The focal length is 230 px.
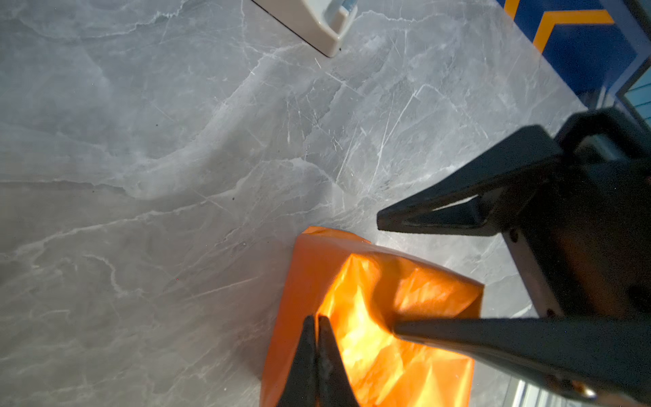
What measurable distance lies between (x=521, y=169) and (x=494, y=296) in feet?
0.914

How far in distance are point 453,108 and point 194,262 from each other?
0.344 m

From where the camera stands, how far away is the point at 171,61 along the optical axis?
20.3 cm

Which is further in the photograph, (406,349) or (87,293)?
(87,293)

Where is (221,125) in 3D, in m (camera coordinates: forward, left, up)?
(0.211, 0.089, 0.064)

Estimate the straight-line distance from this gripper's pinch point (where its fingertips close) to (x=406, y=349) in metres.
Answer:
0.047

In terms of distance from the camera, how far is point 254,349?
0.205 m

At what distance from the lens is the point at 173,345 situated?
18.7 centimetres

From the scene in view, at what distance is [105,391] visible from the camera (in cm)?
17.2

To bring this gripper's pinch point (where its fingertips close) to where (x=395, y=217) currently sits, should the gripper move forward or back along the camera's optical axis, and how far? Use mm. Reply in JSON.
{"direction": "forward", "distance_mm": 31}

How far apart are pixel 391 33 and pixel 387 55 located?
0.030 m

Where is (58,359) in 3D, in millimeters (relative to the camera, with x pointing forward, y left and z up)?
(165, 188, -109)

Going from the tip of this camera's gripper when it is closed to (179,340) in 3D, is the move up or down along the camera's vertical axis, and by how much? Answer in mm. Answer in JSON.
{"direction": "down", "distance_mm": 58}

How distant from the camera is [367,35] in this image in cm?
26.8

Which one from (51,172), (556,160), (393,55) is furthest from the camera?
(393,55)

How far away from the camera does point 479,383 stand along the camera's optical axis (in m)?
0.278

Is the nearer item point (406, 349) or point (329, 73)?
point (406, 349)

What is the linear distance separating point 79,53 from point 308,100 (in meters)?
0.190

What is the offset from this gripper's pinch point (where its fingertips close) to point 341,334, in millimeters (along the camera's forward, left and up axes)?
(-1, -11, -1)

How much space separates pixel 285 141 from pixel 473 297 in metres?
0.187

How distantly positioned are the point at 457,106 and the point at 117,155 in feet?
1.235

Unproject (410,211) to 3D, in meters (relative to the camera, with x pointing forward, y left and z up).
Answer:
(0.120, -0.049, -0.006)

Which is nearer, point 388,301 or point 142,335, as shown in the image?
point 388,301

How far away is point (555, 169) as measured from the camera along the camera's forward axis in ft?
0.322

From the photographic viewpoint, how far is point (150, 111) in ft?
0.639

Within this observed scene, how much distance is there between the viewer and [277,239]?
21.8 centimetres

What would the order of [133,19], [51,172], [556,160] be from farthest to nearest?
[133,19]
[51,172]
[556,160]
